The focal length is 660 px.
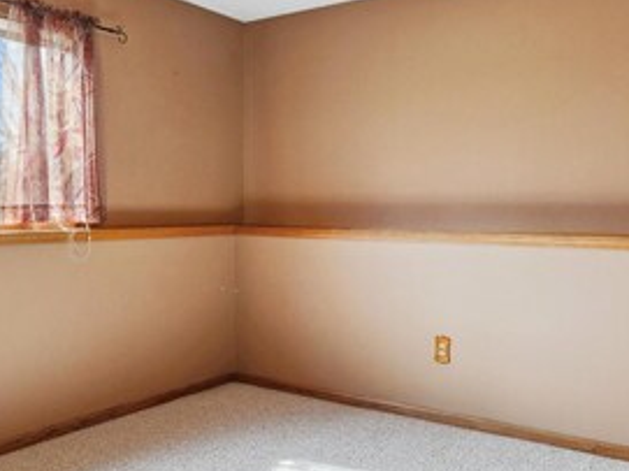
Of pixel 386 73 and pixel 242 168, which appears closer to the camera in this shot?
pixel 386 73

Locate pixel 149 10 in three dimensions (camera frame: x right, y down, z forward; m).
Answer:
(-0.83, -1.16, 3.48)

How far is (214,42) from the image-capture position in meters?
3.87

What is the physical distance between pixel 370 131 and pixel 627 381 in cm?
178

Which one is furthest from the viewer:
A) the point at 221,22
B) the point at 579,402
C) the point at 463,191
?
the point at 221,22

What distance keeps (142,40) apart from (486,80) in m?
1.74

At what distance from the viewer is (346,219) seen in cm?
364

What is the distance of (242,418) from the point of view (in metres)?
3.21

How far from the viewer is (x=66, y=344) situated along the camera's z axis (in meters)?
3.10

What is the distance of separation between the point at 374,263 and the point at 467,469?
3.70 feet

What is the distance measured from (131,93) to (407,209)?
1501 millimetres

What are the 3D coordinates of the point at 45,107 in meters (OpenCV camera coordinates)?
(-1.12, -0.55, 2.93)

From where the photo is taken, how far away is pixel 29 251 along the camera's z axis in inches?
116

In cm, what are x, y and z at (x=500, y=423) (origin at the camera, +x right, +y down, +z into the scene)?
(84, 84, 292)

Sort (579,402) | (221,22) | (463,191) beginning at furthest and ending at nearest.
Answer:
(221,22) > (463,191) > (579,402)

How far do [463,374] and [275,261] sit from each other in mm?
1236

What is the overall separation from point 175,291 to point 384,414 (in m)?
1.25

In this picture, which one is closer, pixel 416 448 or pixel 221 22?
pixel 416 448

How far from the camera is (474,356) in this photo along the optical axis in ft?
9.82

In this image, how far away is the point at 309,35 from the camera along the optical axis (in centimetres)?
375

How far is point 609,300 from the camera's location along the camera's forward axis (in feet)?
8.49

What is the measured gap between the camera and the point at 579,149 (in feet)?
9.23

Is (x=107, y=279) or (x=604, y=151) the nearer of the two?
(x=604, y=151)
